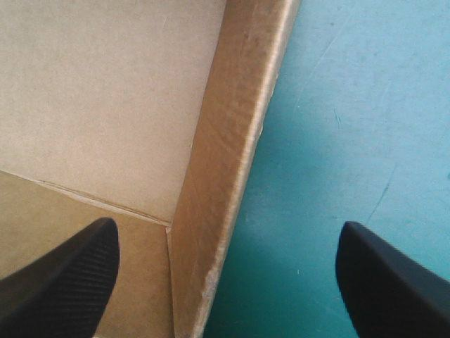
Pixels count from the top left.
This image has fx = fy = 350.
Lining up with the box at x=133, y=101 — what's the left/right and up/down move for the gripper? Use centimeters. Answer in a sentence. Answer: To aim the arm at the box, jog it 6.2 cm to the left and 2.3 cm up.
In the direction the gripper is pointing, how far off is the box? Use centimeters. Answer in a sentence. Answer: For the fingertips to be even with the box, the arm must advance 12.5 cm.
